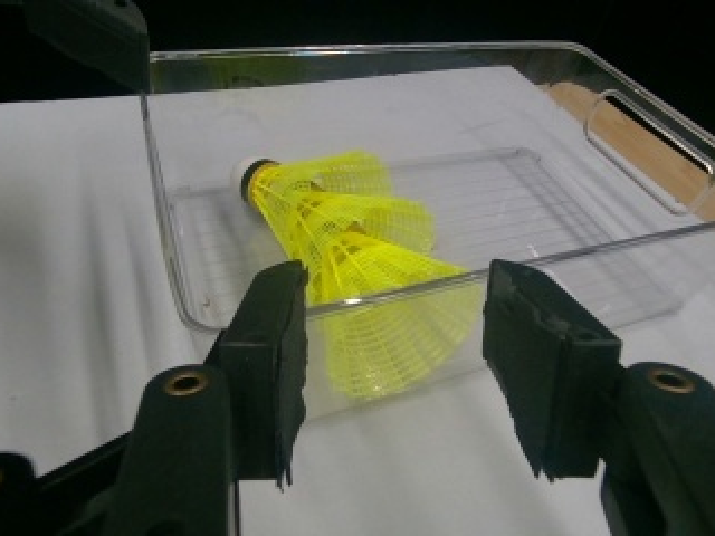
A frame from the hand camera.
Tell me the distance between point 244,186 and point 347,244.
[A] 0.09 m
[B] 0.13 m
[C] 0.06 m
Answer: A
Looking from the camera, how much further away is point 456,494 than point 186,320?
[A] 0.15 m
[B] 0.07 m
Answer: B
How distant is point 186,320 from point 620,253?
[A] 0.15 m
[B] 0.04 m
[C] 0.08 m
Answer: A
